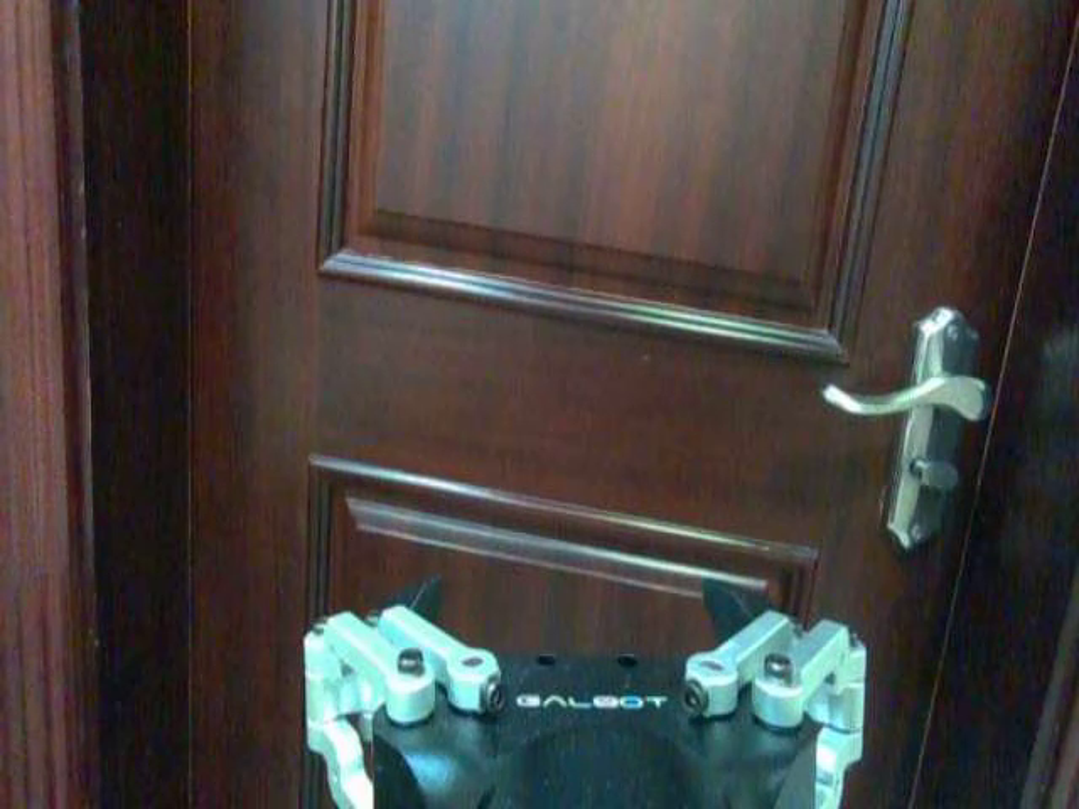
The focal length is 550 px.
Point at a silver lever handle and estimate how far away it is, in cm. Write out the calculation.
Location: (961, 395)
Edges: (823, 391), (990, 399)
Span in pixels = √((990 − 823)² + (399 − 391)²) = 167 px
Actual span ≈ 11.7 cm
Distance from the camera = focal length × actual span ÷ span in pixels = 550 × 11.7 ÷ 167 = 38.5 cm
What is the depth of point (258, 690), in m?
0.545
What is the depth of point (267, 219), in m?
0.476
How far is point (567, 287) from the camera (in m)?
0.466
